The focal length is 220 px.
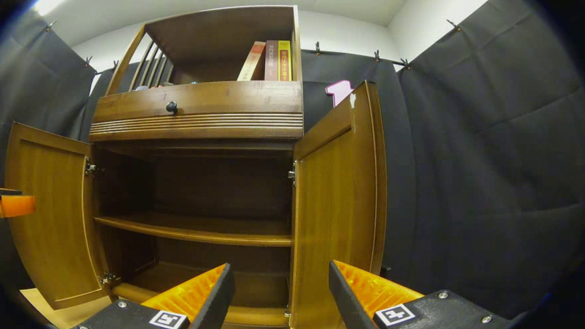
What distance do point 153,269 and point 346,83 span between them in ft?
4.638

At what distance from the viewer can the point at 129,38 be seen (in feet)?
3.479

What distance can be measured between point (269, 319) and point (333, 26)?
2638 mm

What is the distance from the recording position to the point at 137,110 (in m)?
0.389

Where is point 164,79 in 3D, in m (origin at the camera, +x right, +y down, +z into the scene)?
(-0.639, -0.495, 0.862)

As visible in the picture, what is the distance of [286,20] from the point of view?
66.3 centimetres

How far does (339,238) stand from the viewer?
21.3 centimetres

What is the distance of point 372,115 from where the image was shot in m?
0.163

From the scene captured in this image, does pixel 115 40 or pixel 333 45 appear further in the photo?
pixel 333 45

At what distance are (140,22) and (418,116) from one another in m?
2.377

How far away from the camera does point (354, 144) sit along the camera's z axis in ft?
0.629

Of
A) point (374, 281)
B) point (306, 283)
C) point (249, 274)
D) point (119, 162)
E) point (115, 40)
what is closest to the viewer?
point (374, 281)

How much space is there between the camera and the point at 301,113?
1.471ft

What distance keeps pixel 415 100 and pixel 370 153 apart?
1223mm

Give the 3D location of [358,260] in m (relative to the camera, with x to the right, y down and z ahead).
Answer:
(0.060, 0.096, 0.166)

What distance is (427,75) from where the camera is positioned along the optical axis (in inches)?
38.74

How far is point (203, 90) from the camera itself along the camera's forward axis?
0.427 metres

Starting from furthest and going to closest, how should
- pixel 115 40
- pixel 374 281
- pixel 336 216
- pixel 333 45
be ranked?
pixel 333 45
pixel 115 40
pixel 336 216
pixel 374 281

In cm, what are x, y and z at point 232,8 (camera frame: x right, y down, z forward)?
(-20.2, -66.0, 57.1)

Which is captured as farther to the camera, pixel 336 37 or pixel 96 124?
pixel 336 37

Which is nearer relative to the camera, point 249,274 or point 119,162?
point 119,162

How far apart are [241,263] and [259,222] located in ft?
1.018

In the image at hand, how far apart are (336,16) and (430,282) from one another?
285.2cm
